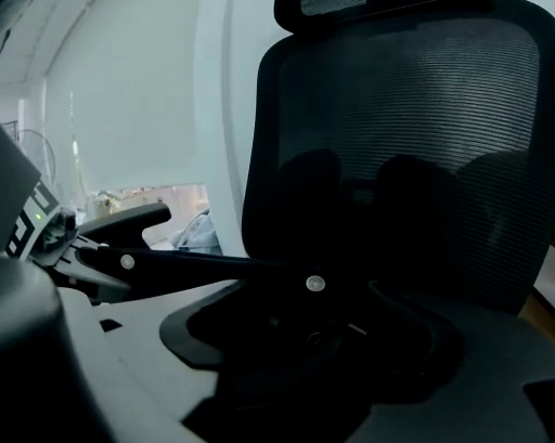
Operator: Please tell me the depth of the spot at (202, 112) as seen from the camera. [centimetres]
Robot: 39.5 centimetres.
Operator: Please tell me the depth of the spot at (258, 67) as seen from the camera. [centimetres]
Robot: 31.6 centimetres.
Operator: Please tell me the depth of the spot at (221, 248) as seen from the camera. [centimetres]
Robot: 58.2 centimetres.
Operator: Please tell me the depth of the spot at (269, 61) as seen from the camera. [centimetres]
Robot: 27.2 centimetres.
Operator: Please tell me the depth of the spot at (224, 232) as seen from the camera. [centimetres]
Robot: 54.6 centimetres.
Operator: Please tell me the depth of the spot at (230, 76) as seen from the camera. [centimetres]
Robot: 34.1 centimetres.
